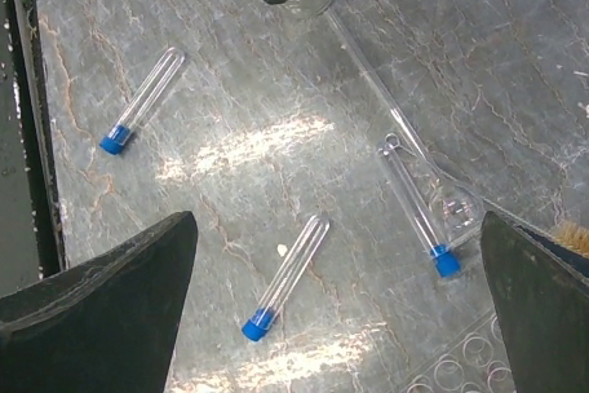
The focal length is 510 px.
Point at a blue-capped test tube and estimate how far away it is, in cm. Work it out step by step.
Location: (163, 74)
Opposite edges: (107, 152), (180, 50)
Span in pixels = sqrt((180 - 107)**2 + (152 - 50)**2) = 125 px
Physical span ~ 8.5 cm
Depth = focal length * physical span / span in pixels = 510 * 8.5 / 125 = 34.7 cm
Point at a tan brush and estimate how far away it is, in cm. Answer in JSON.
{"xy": [588, 243], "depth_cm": 26.9}
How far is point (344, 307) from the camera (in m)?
0.303
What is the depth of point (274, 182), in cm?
32.4
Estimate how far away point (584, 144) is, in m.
0.295
